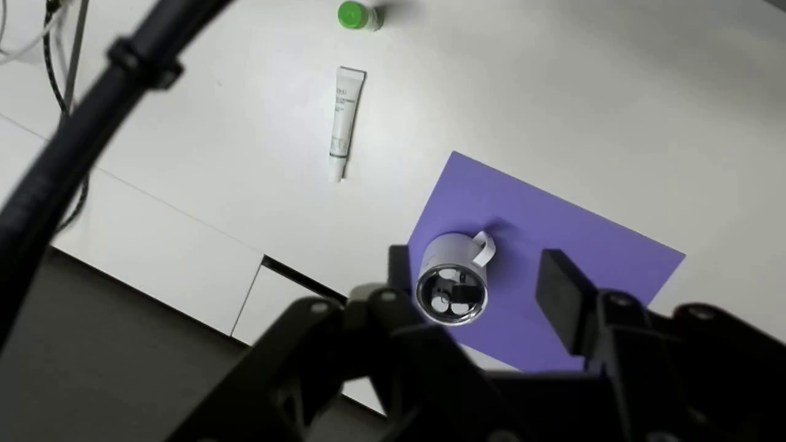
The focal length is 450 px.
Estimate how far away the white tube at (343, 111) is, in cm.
55.4
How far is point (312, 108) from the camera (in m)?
0.575
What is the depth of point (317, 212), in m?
0.628
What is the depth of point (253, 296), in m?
0.702
